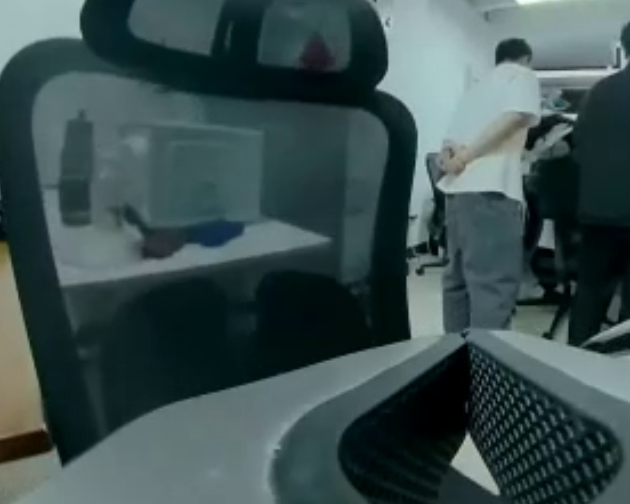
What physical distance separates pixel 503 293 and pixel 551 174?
0.78m

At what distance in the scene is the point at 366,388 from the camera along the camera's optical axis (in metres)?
0.09

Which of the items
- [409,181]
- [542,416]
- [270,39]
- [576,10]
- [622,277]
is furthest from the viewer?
[576,10]

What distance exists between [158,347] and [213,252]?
0.12m

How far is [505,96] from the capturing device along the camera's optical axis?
1014mm

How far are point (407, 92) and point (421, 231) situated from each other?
3.676 feet

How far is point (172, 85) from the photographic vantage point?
0.38 m

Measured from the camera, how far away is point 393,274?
0.49 metres

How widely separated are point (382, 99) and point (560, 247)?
152.9 centimetres

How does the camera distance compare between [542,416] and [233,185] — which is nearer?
[542,416]

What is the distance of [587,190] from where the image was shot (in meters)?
0.99

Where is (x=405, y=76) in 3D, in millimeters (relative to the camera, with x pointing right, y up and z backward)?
(579, 1232, -2169)

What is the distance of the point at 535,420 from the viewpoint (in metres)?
0.07

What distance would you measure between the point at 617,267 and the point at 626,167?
424 millimetres

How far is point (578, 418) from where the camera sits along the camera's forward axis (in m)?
0.06

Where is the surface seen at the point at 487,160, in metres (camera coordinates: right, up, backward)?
(0.600, 0.310, -1.087)

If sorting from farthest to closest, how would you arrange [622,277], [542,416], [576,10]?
[576,10] > [622,277] > [542,416]

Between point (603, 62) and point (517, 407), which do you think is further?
point (603, 62)

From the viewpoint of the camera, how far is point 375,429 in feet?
0.27

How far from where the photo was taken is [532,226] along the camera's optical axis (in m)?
1.62

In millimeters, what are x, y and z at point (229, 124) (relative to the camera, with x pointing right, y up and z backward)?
(-110, 148, -418)

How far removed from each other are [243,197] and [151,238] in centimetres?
11.2

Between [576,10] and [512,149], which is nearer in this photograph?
[512,149]
